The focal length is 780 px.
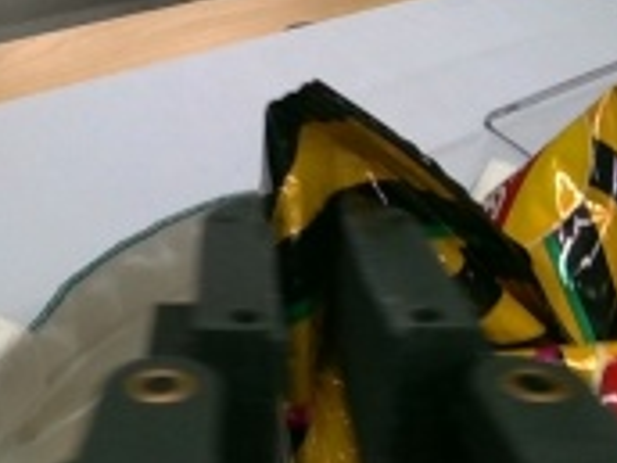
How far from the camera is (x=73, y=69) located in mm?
474

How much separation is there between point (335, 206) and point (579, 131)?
70 mm

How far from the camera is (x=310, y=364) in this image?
0.109 m

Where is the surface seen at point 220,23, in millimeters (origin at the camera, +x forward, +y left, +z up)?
(549, 63, 148)

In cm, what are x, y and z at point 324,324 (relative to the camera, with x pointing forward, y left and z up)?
(11.1, -0.2, -1.3)

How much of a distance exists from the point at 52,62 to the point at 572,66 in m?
0.345

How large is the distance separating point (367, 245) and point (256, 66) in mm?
396

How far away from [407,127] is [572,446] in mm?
397

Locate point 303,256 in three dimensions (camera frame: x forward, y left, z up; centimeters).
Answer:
(11.1, 0.1, -0.4)

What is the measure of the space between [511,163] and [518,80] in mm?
97

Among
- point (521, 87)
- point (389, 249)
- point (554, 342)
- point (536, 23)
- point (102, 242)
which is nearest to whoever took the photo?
point (389, 249)

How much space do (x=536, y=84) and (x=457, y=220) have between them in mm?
415

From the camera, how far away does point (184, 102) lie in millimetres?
436

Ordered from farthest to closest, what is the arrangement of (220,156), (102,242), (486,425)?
(220,156)
(102,242)
(486,425)

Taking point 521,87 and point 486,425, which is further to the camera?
point 521,87

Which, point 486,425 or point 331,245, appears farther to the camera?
point 331,245

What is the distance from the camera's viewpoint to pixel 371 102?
46.7 cm

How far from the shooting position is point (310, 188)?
0.114 metres

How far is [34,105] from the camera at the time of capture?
0.412 m

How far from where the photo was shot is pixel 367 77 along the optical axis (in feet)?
1.609

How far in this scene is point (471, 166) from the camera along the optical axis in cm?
43.4

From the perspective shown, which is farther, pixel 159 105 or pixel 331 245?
pixel 159 105

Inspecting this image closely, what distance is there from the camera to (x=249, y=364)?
0.252 ft
